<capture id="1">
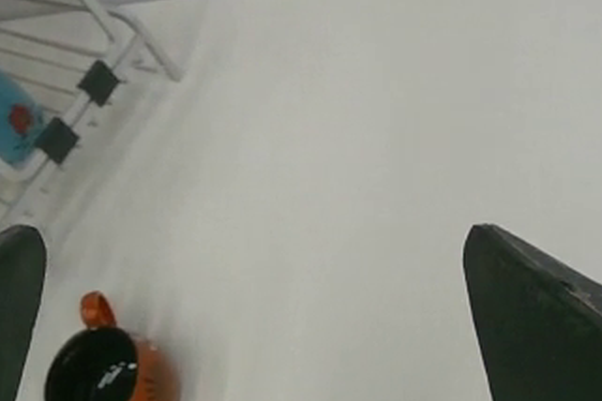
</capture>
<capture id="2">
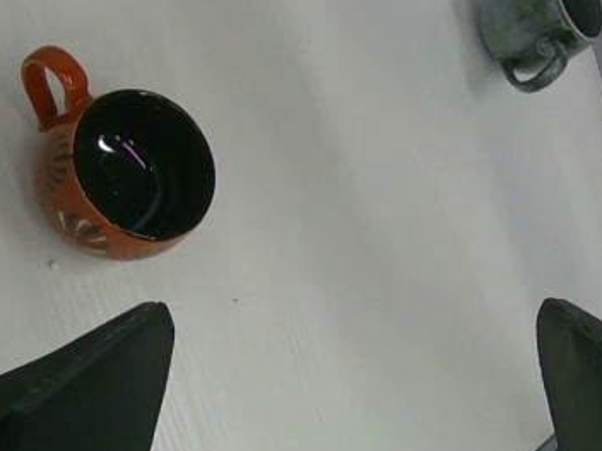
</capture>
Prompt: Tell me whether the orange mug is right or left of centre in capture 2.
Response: left

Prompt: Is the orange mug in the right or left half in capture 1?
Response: left

